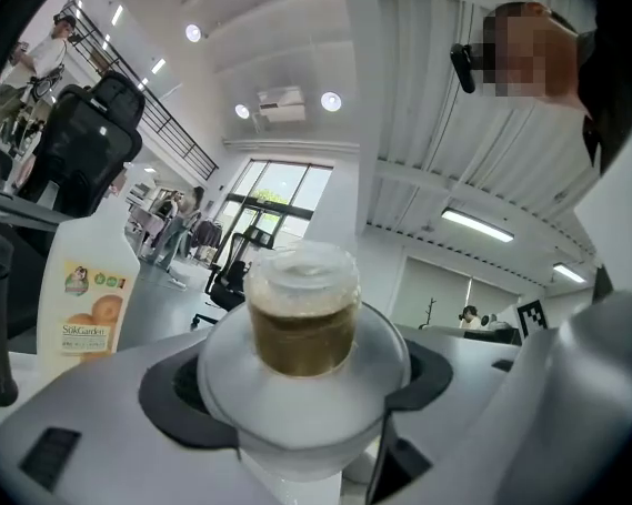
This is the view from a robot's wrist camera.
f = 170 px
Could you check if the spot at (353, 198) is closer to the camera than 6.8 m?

yes

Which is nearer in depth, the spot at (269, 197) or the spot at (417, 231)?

the spot at (417, 231)

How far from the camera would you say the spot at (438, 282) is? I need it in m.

~3.26 m

